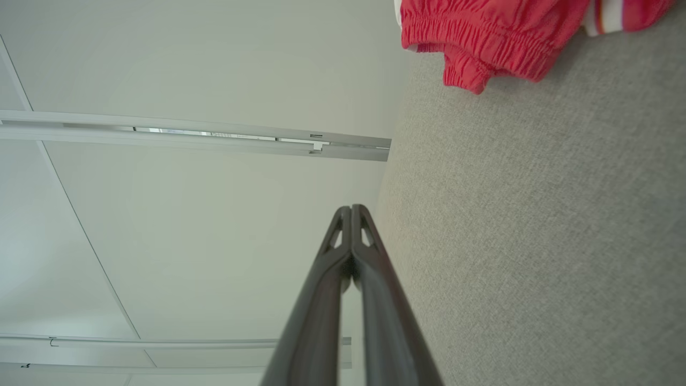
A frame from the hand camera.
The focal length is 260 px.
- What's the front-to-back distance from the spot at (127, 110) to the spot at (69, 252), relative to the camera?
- About 193 millimeters
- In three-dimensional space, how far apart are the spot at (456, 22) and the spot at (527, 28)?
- About 46 millimeters
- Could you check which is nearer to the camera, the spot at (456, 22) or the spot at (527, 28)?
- The spot at (527, 28)
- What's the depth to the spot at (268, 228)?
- About 860 millimeters
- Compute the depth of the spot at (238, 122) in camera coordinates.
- About 685 millimeters
